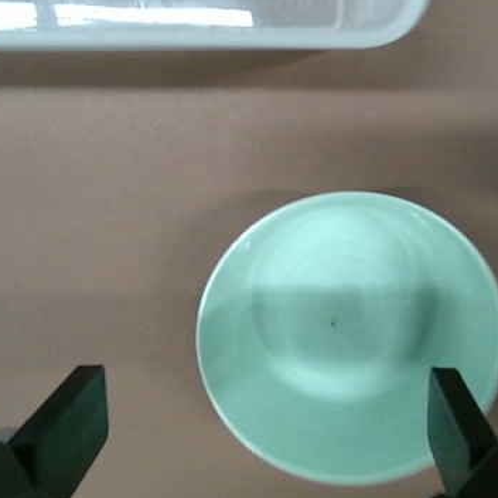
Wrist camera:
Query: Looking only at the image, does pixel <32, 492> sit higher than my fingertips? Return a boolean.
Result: False
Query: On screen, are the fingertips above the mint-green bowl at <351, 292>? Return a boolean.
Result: False
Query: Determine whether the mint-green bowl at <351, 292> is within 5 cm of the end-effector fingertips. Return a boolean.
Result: False
